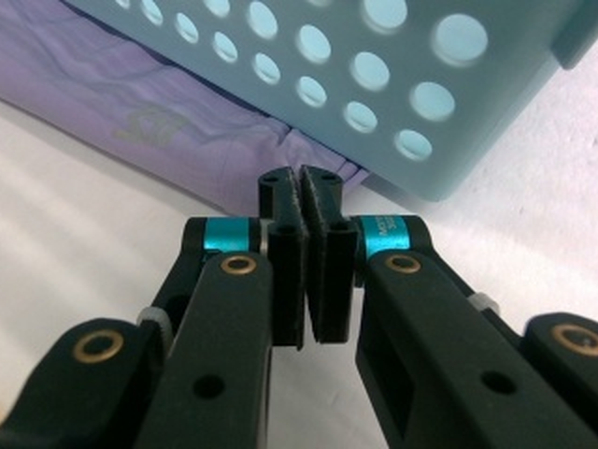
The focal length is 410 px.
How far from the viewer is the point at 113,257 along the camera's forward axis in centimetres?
11.7

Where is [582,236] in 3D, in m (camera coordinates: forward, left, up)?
(0.126, -0.082, -0.004)

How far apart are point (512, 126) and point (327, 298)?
4.24 inches

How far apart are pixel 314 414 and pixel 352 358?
17 mm

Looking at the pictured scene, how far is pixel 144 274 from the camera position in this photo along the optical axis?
4.53 inches

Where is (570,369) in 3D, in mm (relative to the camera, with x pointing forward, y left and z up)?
(55, -34, -18)

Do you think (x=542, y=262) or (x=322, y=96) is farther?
(x=542, y=262)

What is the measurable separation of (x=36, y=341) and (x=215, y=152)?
71 mm

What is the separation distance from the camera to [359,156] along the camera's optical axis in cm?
10.3

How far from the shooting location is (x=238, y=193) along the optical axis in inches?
4.23

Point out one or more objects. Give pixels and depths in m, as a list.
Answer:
- basket (466, 122): 0.079 m

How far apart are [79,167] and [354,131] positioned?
0.314ft

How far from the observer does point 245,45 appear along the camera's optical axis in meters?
0.099

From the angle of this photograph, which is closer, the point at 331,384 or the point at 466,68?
the point at 466,68

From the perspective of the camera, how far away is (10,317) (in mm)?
107

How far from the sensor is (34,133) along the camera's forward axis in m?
0.141

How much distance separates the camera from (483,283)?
117 millimetres

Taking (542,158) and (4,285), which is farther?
(542,158)
